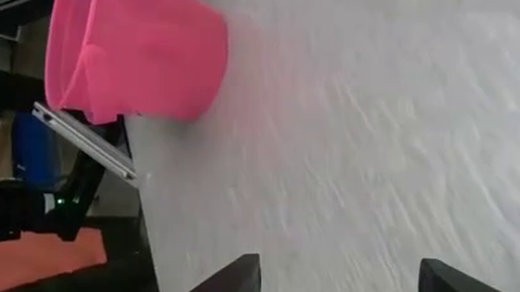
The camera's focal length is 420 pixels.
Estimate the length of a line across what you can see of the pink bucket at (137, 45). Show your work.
Physical size ≈ 17.0 cm
Opposite edges: (46, 46), (228, 46)
Size in the image = 228 − 46 = 182 px
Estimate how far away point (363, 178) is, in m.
0.241
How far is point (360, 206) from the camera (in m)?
0.241
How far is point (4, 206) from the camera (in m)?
0.626
